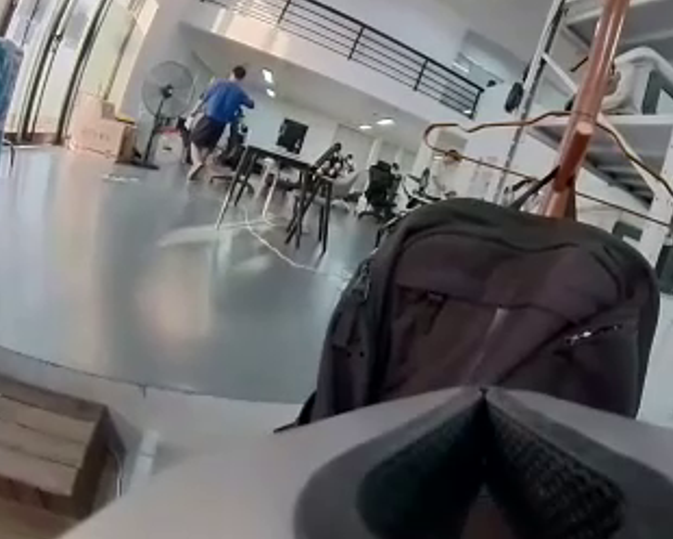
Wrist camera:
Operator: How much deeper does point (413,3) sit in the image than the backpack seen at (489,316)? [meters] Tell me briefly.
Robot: Just about 5.05 meters.
